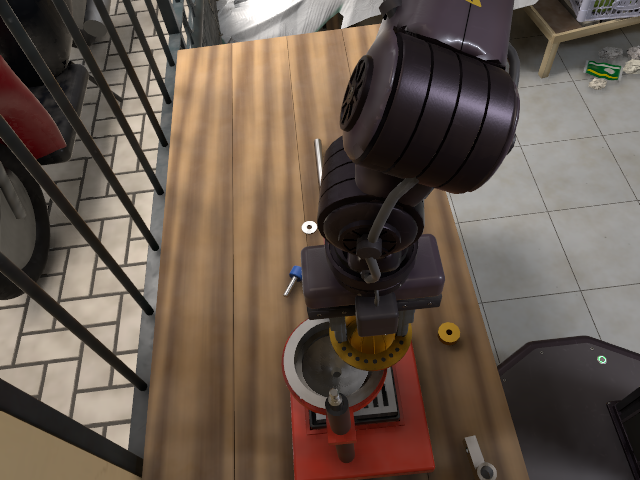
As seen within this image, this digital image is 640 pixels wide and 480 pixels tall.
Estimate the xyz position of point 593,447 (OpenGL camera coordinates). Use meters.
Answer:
(0.581, -0.441, -1.129)

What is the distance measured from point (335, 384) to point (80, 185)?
173.6cm

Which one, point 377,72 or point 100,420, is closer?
point 377,72

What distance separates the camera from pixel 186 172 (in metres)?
0.95

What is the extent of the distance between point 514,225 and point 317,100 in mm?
999

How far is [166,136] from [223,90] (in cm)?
14.9

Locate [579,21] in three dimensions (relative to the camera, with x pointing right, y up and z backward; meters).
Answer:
(0.954, 0.804, -1.953)

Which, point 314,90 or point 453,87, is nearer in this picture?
point 453,87

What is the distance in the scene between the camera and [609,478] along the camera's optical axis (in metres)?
1.09

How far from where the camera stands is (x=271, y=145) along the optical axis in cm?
97.4

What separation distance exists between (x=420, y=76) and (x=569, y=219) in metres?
1.69

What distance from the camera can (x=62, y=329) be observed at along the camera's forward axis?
5.516 ft

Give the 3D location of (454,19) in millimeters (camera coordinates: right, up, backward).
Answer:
(68, 111, -268)

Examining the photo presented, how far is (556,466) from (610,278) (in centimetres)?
73.5

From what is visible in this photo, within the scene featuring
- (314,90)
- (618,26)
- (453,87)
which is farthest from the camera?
(618,26)

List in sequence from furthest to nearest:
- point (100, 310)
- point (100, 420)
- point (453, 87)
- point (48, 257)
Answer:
point (48, 257)
point (100, 310)
point (100, 420)
point (453, 87)

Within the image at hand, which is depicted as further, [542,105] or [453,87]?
[542,105]

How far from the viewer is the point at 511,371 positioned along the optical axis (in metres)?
1.23

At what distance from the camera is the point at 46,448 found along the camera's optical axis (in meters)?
0.48

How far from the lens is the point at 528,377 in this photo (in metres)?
1.22

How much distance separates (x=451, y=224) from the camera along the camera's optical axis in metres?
0.85

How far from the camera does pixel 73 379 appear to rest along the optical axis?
1.58m

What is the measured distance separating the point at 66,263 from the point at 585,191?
178.9 cm
